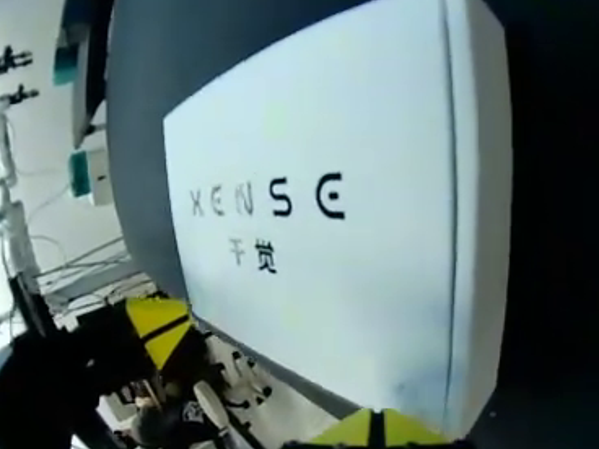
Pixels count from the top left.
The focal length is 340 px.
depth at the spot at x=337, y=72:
9.4 cm
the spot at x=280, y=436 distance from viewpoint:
219.4 cm
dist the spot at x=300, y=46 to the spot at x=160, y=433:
282.0 cm
